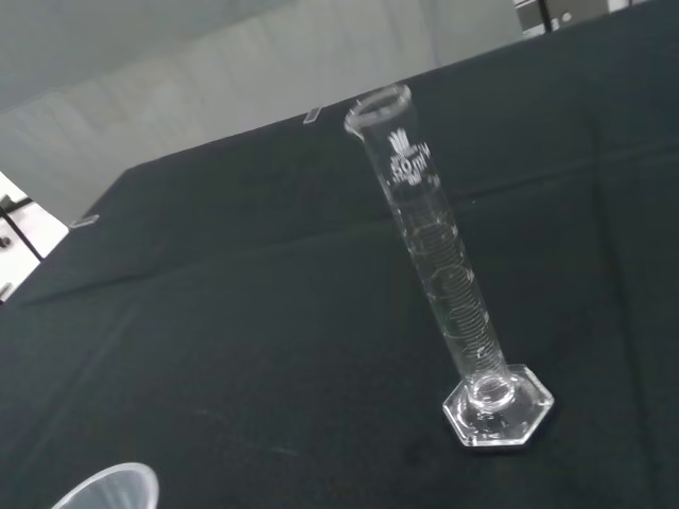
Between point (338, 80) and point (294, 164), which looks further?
point (338, 80)

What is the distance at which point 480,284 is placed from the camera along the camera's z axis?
474 millimetres

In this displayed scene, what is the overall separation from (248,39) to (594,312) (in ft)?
2.73

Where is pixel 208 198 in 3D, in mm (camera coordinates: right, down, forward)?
(-168, -71, 811)

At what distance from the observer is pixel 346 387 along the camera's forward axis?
0.44 meters

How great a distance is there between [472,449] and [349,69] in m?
0.80

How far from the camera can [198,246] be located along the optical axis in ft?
2.33

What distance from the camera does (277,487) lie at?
399 millimetres

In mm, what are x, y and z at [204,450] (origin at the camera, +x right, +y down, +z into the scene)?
(-96, 135, 451)

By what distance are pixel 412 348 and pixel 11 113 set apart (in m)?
1.19

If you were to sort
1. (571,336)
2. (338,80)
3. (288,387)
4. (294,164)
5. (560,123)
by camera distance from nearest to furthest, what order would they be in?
1. (571,336)
2. (288,387)
3. (560,123)
4. (294,164)
5. (338,80)

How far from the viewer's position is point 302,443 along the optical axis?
41.9 cm

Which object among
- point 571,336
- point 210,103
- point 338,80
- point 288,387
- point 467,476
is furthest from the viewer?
point 210,103

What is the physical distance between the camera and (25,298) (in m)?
0.78

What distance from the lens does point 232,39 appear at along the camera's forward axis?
1084 mm

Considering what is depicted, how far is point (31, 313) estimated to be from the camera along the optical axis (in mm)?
743

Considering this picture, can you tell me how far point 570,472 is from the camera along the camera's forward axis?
33.1cm

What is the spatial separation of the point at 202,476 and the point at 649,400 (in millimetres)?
278

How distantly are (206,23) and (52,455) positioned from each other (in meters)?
0.78

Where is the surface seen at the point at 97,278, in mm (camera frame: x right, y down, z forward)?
(-282, 26, 751)

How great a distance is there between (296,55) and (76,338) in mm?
613

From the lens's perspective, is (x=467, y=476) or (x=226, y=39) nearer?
(x=467, y=476)
